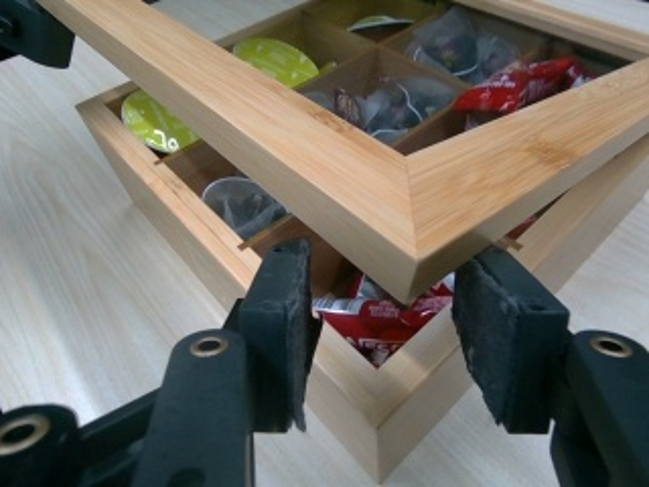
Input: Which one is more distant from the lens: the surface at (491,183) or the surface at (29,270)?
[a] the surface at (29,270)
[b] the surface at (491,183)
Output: [a] the surface at (29,270)
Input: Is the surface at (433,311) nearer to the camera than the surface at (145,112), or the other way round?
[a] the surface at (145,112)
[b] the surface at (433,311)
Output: [b] the surface at (433,311)
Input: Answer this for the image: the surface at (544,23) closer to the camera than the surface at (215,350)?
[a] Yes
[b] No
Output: [b] No
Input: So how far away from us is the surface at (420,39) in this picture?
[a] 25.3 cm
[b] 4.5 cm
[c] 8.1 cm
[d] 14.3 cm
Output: [a] 25.3 cm
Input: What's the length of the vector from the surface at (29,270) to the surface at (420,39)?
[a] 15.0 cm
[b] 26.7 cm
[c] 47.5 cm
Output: [b] 26.7 cm
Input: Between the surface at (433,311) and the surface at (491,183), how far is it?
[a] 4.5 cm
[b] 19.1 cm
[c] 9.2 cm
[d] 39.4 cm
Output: [c] 9.2 cm
